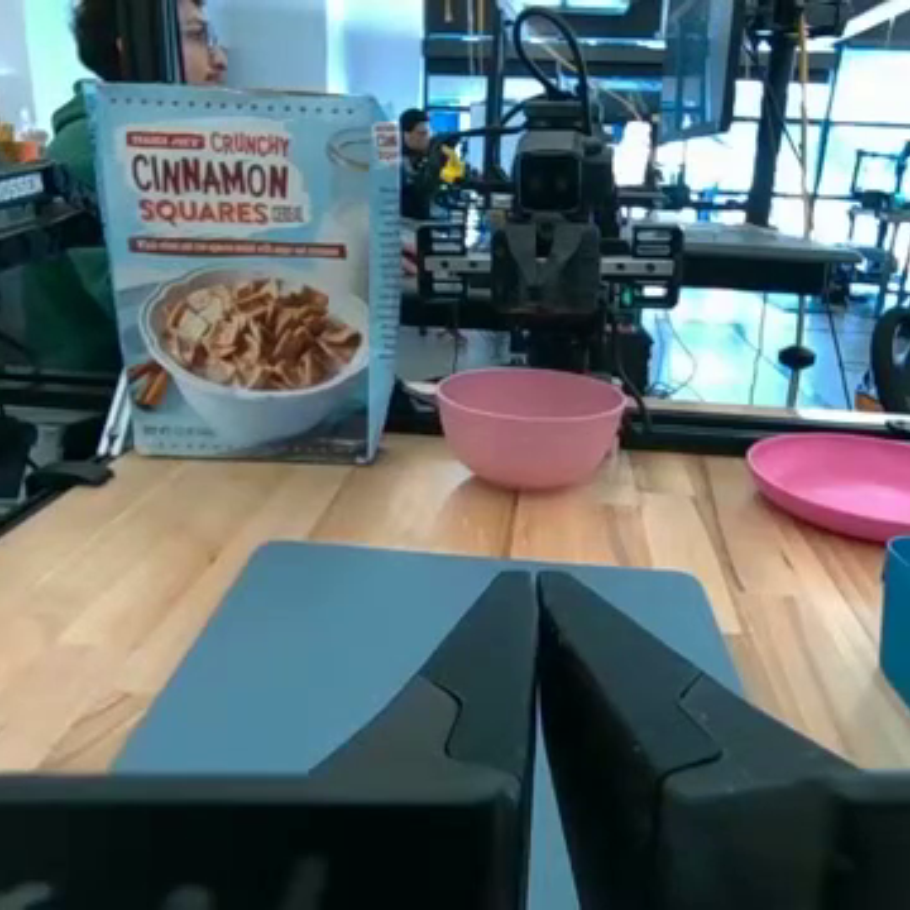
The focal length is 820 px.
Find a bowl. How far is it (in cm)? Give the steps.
Pixel: (562, 438)
Edges: (446, 429), (618, 429)
Span in pixels = 618 − 446 = 172 px
True span ≈ 13.0 cm
Distance from the camera = focal length × true span ÷ span in pixels = 820 × 13.0 ÷ 172 = 62.0 cm
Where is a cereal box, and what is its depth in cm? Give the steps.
Pixel: (248, 175)
Edges: (238, 455), (248, 94)
Span in pixels = √((248 − 238)² + (455 − 94)²) = 361 px
True span ≈ 27.2 cm
Distance from the camera = focal length × true span ÷ span in pixels = 820 × 27.2 ÷ 361 = 61.8 cm
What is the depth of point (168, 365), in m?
0.65
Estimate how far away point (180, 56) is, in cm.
68.1
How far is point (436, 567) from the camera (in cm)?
51.2
